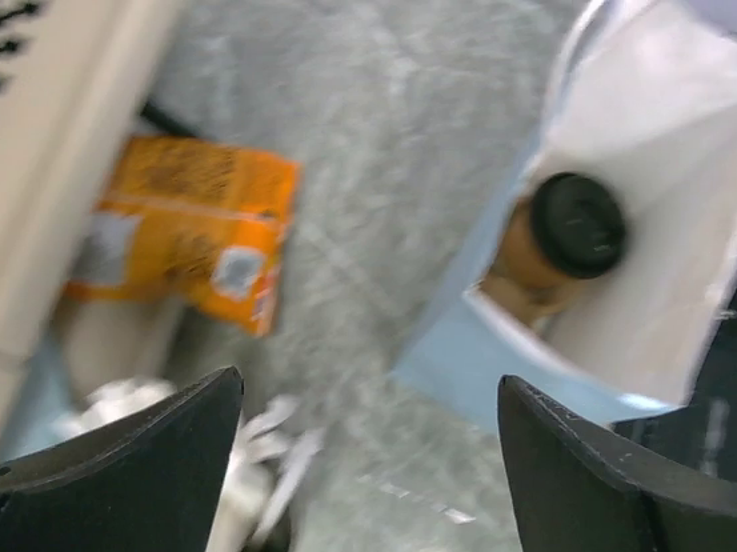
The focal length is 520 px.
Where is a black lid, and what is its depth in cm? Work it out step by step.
Pixel: (579, 227)
Opposite edges: (548, 180), (608, 270)
Span in pixels = √((608 - 548)² + (270 - 180)²) = 108 px
True span ≈ 8.3 cm
Distance from the camera = focal length · true span / span in pixels = 520 · 8.3 / 108 = 40.0 cm
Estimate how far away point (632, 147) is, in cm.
38.0
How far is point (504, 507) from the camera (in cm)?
46.9
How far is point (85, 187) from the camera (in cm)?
26.1
